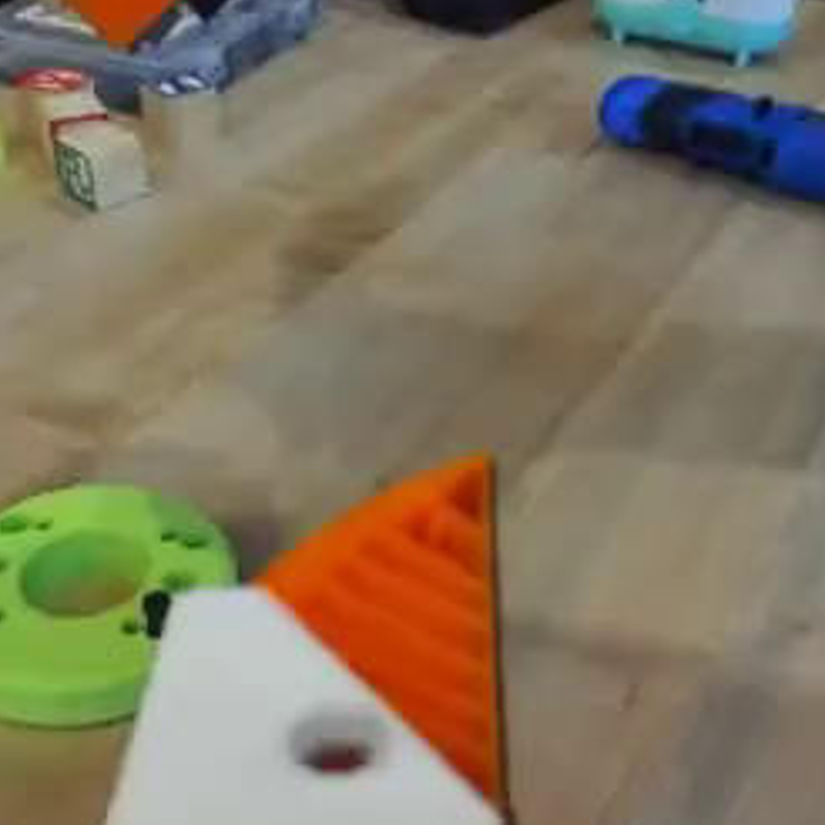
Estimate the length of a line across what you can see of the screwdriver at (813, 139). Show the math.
Actual size ≈ 4.3 cm
Edge pixels: (798, 194), (822, 110)
Apparent size = √((822 − 798)² + (194 − 110)²) = 87 px
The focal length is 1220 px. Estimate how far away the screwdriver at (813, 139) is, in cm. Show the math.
Distance = focal length × actual size ÷ apparent size = 1220 × 4.3 ÷ 87 = 60.3 cm
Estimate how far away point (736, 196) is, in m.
0.648
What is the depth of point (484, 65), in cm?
77.5
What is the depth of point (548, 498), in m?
0.442
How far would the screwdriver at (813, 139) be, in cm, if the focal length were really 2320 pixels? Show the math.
Distance = focal length × actual size ÷ apparent size = 2320 × 4.3 ÷ 87 = 114.7 cm
